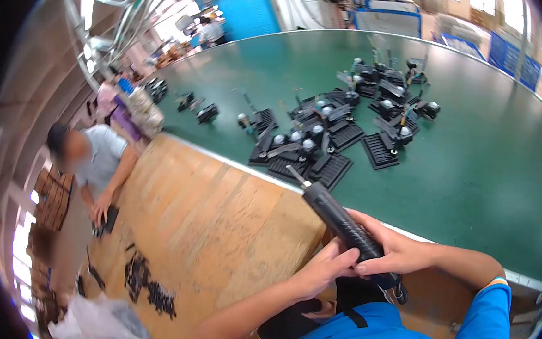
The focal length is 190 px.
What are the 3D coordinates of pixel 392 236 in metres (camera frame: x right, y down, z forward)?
(0.154, 0.085, 0.202)

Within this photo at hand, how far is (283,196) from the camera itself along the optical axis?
0.43 meters

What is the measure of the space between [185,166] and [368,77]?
0.75 metres

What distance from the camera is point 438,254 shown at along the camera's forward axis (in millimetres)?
166

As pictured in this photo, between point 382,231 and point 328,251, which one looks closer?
point 382,231

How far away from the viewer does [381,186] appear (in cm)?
38.4

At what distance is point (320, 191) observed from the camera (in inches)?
9.79

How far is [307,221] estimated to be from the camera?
14.75 inches

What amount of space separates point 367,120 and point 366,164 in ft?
0.55

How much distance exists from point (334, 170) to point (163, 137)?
2.811ft

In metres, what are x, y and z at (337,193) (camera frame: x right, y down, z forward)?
(0.146, 0.053, 0.411)

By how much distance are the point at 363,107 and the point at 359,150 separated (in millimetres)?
181

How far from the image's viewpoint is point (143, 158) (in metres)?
0.83

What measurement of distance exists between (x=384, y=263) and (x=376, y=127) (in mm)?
415

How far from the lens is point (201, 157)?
63.6 centimetres

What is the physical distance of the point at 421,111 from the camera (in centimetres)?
46.2

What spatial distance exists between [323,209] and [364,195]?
20.1 cm

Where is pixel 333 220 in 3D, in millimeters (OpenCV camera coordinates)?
(80, 66, 237)

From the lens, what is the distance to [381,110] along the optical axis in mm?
485
